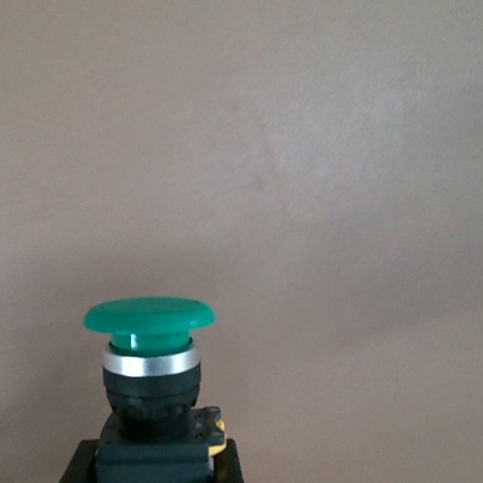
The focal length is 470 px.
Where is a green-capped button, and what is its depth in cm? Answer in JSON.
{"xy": [148, 327], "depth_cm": 12.9}
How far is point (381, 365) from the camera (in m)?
0.301
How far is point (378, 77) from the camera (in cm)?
27.4
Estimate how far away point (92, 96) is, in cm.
27.3
